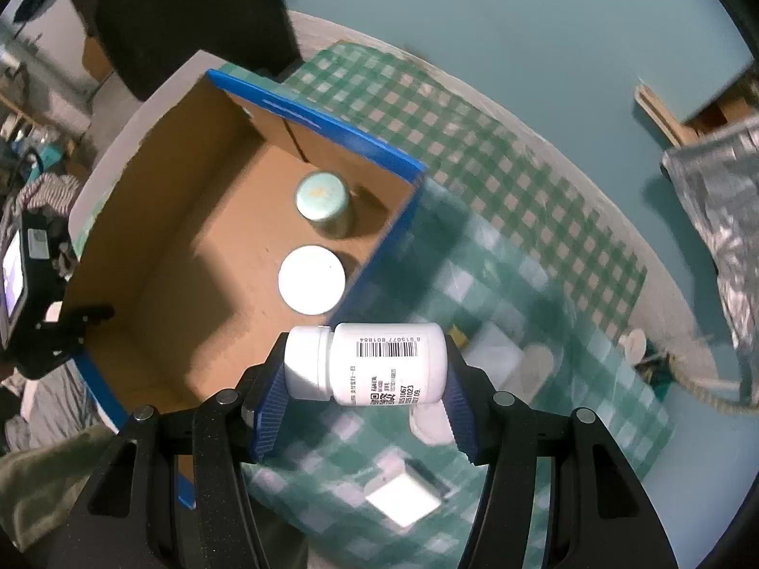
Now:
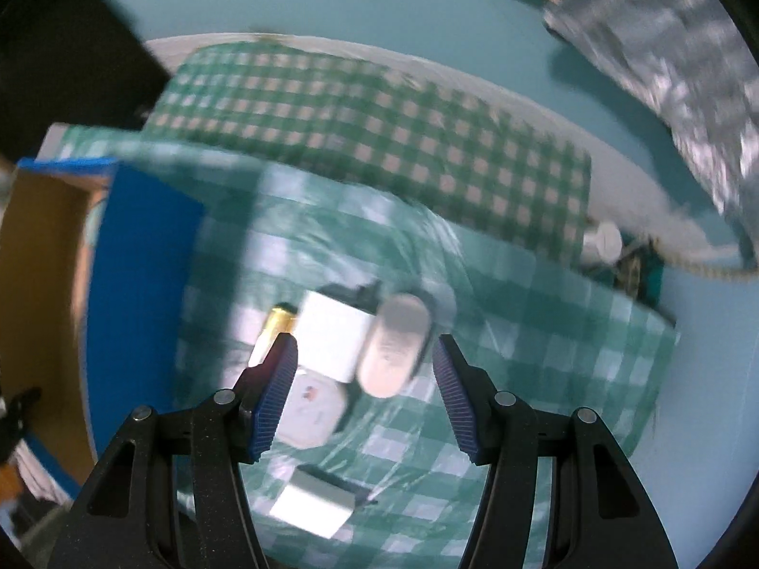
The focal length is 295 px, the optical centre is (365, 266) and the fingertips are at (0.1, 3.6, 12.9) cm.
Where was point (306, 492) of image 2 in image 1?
[414, 483]
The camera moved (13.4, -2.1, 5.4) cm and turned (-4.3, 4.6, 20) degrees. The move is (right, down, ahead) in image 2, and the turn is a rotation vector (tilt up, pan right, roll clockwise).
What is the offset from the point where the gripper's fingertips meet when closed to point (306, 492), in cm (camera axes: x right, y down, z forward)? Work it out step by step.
In image 1: (414, 483)
Lens distortion: too large to triangulate
Depth by eye ≈ 17.5 cm
Right of the camera ≈ -4.5 cm
Down from the camera ≈ 17.5 cm
From the fingertips = (right, down, depth) - fingertips = (-4.5, 17.5, 17.5) - (0.1, 3.6, 12.9) = (-4.6, 13.9, 4.6) cm
Between the fingers? no
